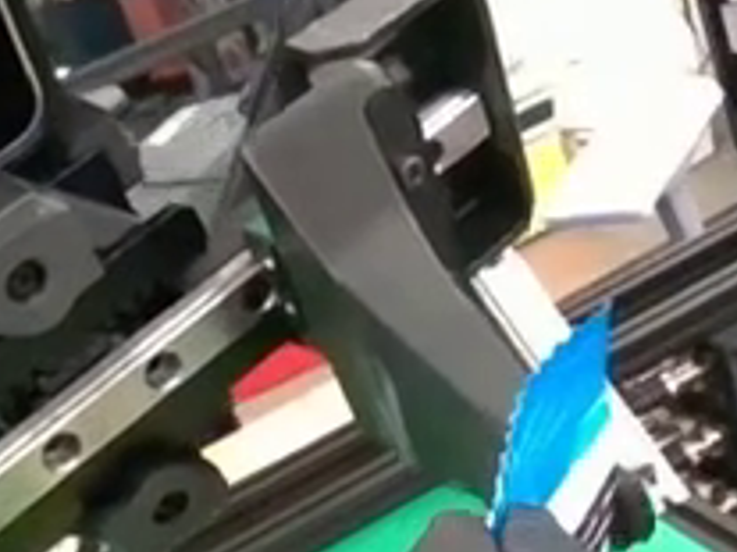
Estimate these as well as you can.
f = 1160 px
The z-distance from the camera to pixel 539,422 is 12 cm.
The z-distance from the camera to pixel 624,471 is 13 cm.
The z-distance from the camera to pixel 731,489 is 61 cm.
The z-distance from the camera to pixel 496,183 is 22 cm.
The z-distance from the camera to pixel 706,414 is 60 cm.
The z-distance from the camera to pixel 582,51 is 357 cm.
